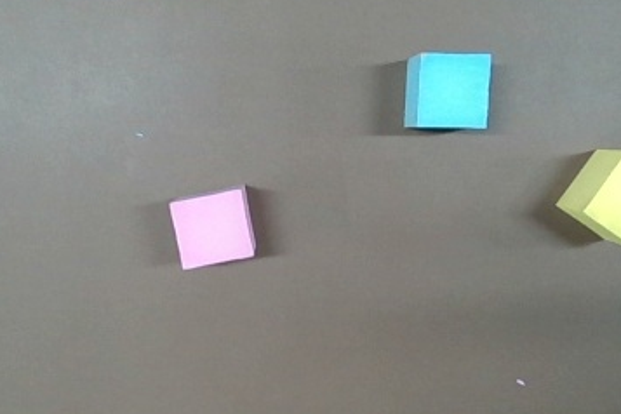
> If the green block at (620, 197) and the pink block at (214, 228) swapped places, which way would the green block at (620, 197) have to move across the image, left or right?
Left
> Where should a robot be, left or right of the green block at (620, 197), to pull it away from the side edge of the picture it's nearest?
Left
